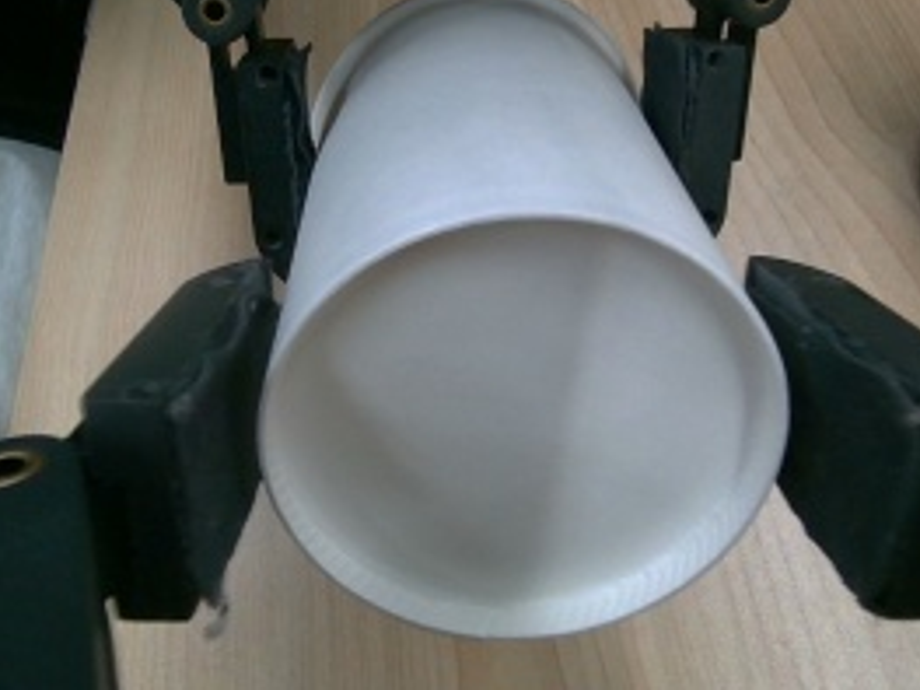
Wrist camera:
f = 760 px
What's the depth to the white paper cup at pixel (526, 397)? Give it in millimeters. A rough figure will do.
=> Approx. 75 millimeters.
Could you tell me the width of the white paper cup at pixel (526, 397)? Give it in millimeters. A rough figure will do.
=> Approx. 49 millimeters.
